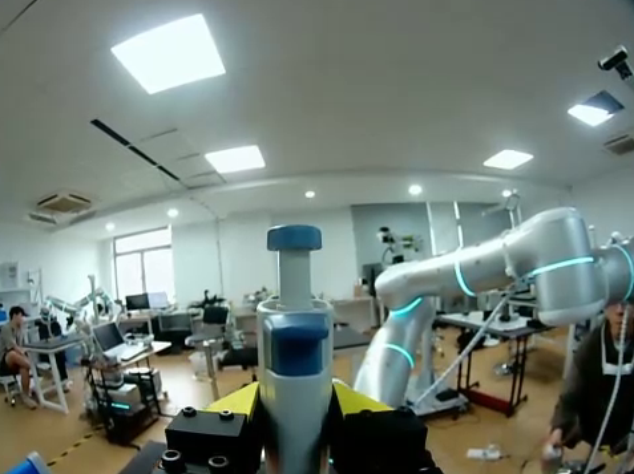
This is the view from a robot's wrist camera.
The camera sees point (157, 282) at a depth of 5.0m.
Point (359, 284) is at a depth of 5.2m.
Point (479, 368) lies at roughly 2.7m from the camera.
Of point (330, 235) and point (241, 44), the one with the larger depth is point (330, 235).
